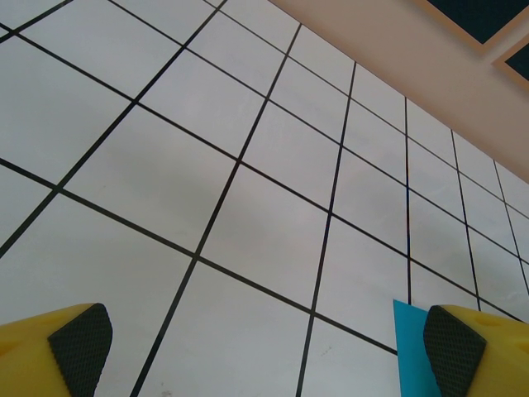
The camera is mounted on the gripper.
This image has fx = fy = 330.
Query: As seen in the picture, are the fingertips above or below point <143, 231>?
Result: below
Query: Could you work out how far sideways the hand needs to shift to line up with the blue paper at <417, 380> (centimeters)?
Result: 12.5 cm right
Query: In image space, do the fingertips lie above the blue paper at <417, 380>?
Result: yes
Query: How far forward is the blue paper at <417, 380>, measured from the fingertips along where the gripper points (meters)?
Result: 0.104 m
